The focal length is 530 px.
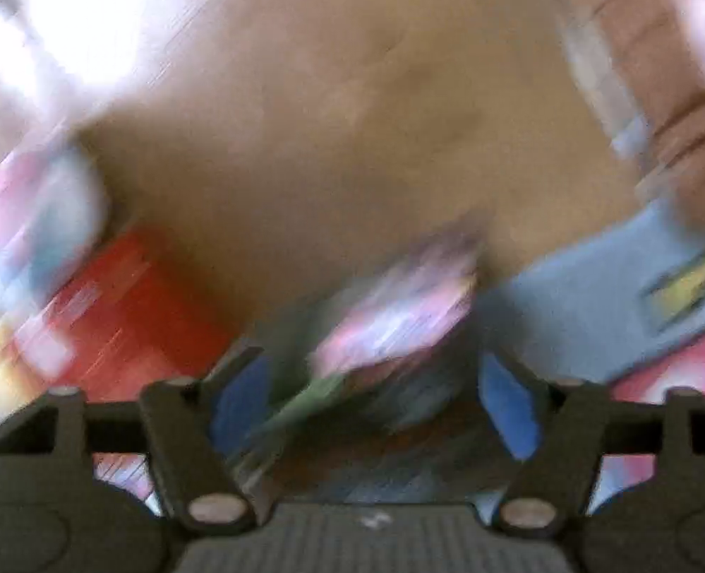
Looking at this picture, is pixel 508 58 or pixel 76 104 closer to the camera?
pixel 508 58

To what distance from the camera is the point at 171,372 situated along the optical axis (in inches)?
18.39

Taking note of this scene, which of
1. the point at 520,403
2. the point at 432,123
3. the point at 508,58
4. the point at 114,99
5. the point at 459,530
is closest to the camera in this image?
the point at 459,530

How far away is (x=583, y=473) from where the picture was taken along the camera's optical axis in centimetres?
6.5

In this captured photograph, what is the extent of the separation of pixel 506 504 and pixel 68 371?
0.537 metres

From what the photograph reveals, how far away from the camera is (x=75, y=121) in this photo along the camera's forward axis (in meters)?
0.464

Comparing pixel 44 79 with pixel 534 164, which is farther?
pixel 44 79

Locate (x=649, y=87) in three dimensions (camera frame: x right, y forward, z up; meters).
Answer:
(0.209, 0.308, 0.136)

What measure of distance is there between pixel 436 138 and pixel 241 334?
291mm

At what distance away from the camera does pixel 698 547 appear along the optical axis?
0.045m

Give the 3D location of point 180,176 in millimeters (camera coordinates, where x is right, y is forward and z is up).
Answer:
(-162, 466, 100)

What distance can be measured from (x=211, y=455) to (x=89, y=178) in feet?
1.597

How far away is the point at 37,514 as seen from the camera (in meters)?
0.052

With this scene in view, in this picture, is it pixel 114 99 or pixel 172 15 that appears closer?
pixel 172 15

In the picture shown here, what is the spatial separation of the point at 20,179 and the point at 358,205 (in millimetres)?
311

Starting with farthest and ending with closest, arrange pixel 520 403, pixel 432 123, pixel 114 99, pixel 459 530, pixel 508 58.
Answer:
pixel 114 99
pixel 432 123
pixel 508 58
pixel 520 403
pixel 459 530

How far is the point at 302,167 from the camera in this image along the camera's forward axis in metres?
0.429

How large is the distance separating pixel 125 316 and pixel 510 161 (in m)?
0.357

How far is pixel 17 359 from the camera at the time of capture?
521 mm

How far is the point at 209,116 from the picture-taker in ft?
1.381

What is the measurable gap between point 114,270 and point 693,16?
0.494 meters

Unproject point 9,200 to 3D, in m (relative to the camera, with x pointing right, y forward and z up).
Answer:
(-0.308, 0.395, 0.069)

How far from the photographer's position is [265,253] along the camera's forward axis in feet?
1.607
